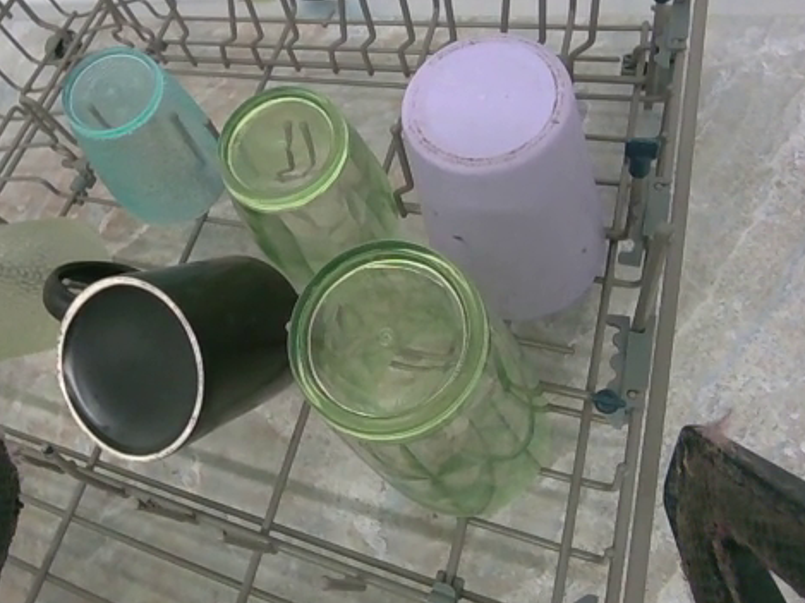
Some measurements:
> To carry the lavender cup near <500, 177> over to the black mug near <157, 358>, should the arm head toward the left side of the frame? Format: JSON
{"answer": "yes"}
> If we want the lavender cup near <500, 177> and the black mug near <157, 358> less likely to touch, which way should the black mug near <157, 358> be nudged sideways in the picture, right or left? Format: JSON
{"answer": "left"}
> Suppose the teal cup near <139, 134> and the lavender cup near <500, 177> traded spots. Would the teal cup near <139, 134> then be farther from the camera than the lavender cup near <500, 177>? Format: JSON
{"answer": "no"}
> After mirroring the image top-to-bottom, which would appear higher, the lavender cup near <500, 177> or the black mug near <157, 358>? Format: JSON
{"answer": "the black mug"}
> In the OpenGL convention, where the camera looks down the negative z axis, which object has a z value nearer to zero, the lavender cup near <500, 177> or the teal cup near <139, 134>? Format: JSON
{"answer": "the lavender cup"}
